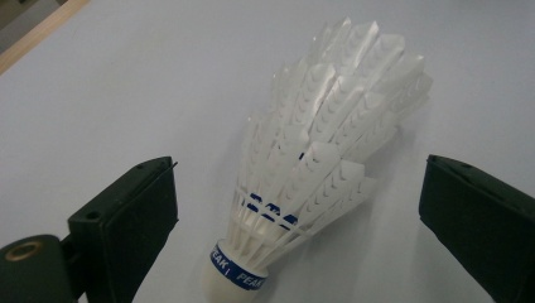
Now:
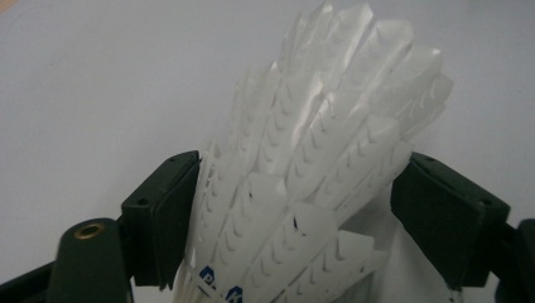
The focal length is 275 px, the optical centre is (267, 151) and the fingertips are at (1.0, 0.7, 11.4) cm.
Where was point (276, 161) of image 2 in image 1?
[303, 122]
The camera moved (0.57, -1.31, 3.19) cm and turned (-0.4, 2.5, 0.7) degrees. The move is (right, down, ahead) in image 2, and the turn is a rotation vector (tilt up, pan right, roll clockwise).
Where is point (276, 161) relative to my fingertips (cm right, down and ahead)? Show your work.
Match in image 1: (303, 122)
Lens distortion: small
With the camera's turn undone = (303, 122) rotated by (0.4, -2.5, -0.7) degrees = (291, 120)
Shift in y = 120 - 161 = -41 px
Pixels from centre = 120 - 151 = -31 px
Depth = (focal length * move down - pixels from centre * move ahead) / shift = (275 * (-1.31) - (-31) * 3.19) / (-41) = (-360.25 - (-98.89)) / (-41) = -261.36 / (-41) = 6.4 cm
Right of the camera = (x - centre x) * depth / focal length = (276 - 267) * 6.4 / 275 = 0.2 cm
Down from the camera = (y - centre y) * depth / focal length = (161 - 151) * 6.4 / 275 = 0.2 cm
From the fingertips = (right, down, depth) - fingertips = (0.2, 0.2, 6.4) - (1.0, 0.7, 11.4) = (-0.8, -0.5, -5.0) cm
Would closing now pinch that exact spot? no
